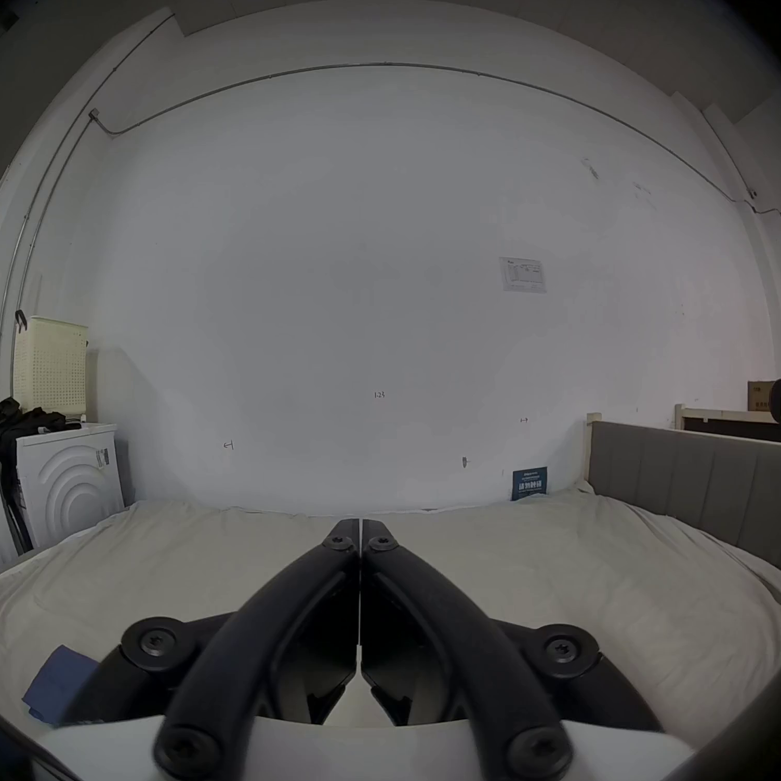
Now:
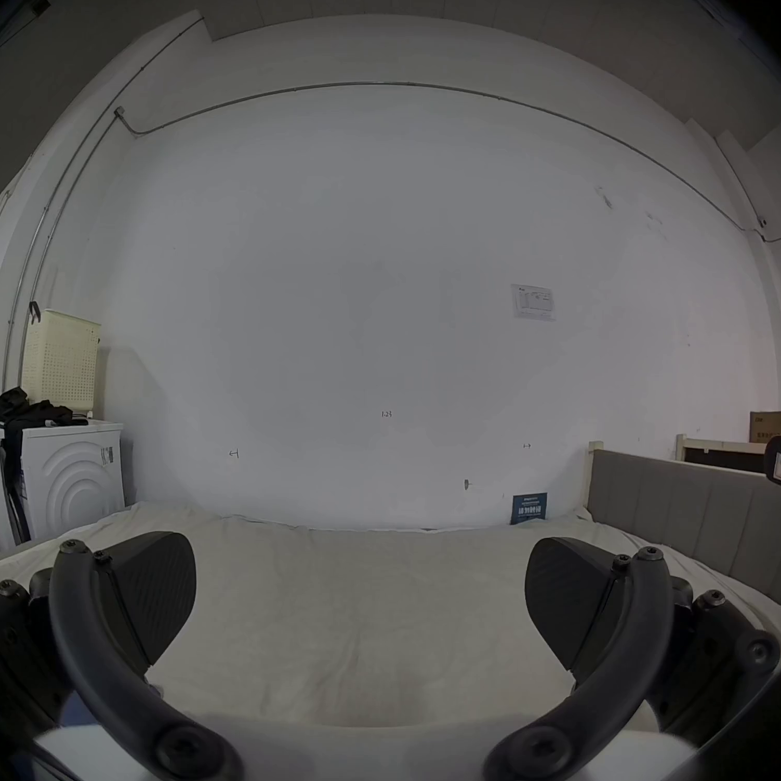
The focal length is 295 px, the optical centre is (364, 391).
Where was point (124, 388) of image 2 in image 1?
[115, 388]
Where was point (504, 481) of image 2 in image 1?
[501, 457]
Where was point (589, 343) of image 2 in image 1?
[582, 314]
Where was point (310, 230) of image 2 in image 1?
[291, 215]
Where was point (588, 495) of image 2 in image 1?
[588, 468]
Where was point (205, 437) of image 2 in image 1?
[199, 430]
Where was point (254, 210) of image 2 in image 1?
[234, 198]
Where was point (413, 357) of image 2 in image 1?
[403, 335]
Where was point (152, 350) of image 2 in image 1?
[140, 348]
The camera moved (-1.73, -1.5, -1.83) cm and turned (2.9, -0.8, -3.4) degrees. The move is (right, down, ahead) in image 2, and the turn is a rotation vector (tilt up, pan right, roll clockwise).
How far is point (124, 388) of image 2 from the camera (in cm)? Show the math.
Match in image 1: (115, 388)
Lens distortion: too large to triangulate
Depth by eye ≈ 122.7 cm
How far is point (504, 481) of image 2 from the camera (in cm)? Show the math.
Match in image 1: (501, 457)
Lens distortion: too large to triangulate
Depth by eye ≈ 112.3 cm
